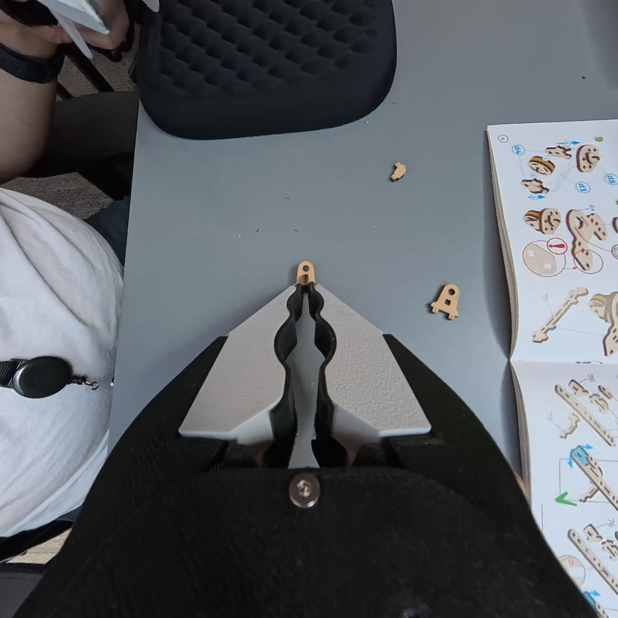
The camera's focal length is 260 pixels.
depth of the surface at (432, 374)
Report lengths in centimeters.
8.0 cm from the camera.

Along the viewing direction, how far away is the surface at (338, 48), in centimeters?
Its depth is about 17.1 cm.

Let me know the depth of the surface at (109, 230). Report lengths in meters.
That's 0.317 m.

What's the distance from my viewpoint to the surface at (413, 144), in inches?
Maybe 6.9 in.

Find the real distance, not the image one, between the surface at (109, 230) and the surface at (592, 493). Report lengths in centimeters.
~47.0 cm

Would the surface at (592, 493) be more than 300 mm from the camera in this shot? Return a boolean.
False

